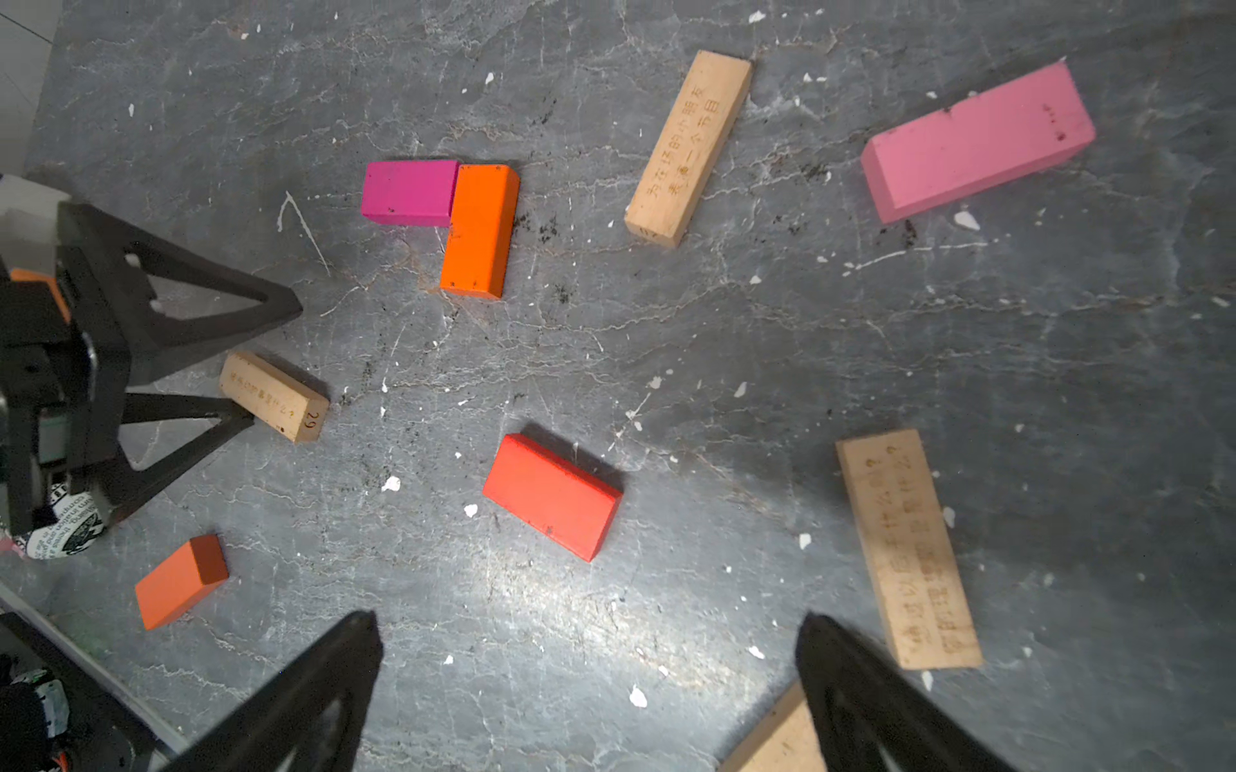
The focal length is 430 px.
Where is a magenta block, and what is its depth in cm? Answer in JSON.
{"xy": [409, 192], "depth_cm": 23.1}
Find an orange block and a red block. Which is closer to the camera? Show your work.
Orange block: at (480, 230), depth ≈ 21.6 cm
Red block: at (552, 494), depth ≈ 19.5 cm
Depths: 19.5 < 21.6
Closer to the camera: red block
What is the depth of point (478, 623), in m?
0.219
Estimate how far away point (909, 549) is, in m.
0.153
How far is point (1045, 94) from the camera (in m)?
0.149
